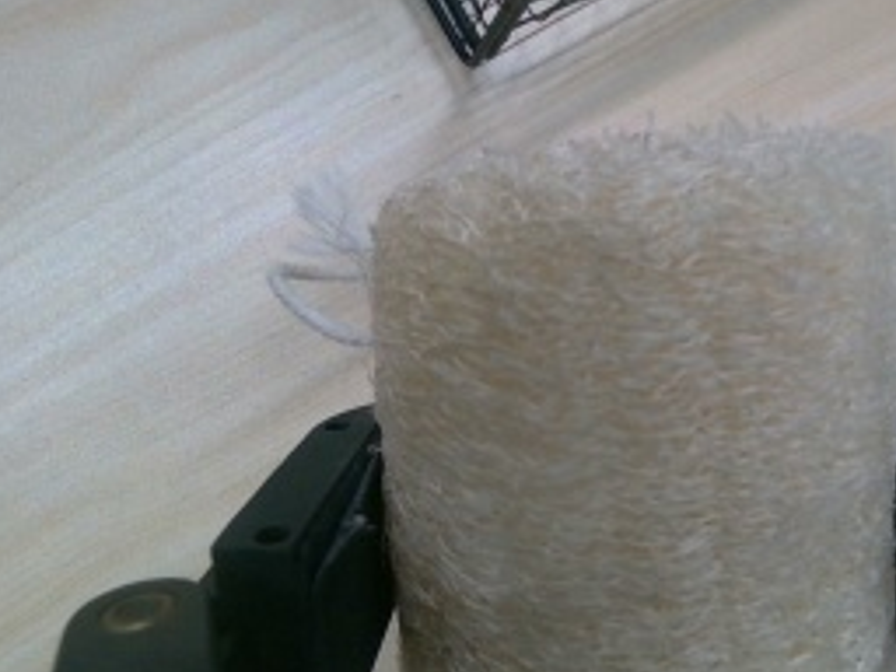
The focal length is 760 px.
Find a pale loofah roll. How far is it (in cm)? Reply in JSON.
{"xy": [638, 292], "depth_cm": 6.3}
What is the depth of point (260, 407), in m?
0.188
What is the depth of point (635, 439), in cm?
6.6
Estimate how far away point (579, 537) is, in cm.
6.8
